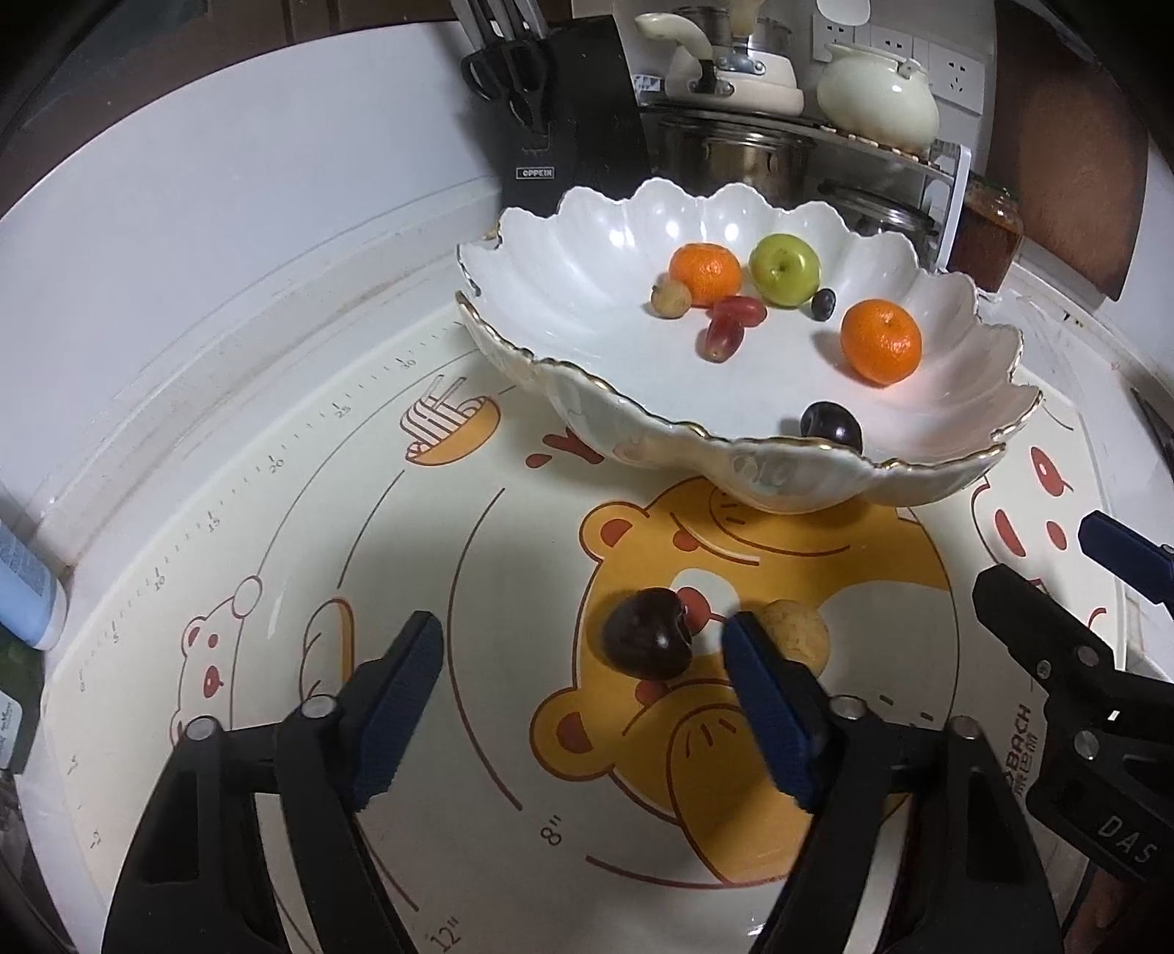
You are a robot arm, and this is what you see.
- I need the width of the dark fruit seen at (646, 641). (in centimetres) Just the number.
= 2.5
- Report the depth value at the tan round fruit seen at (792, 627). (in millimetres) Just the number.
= 116
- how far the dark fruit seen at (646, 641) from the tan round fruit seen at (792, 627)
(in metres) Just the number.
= 0.043
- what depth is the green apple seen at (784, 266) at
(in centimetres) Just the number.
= 22.9
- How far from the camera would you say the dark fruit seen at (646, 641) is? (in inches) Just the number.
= 4.7
